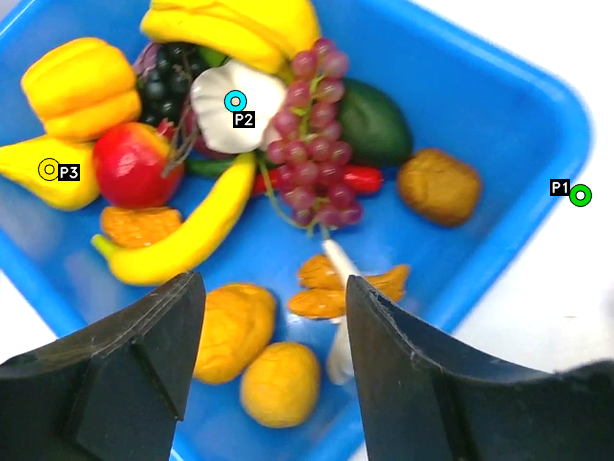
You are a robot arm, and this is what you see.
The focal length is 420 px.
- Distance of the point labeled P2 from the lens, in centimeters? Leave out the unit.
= 31.6
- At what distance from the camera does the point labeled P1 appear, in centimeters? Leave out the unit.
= 34.9
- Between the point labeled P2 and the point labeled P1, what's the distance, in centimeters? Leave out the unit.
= 28.9
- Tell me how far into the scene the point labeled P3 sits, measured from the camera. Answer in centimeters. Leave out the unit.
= 34.6
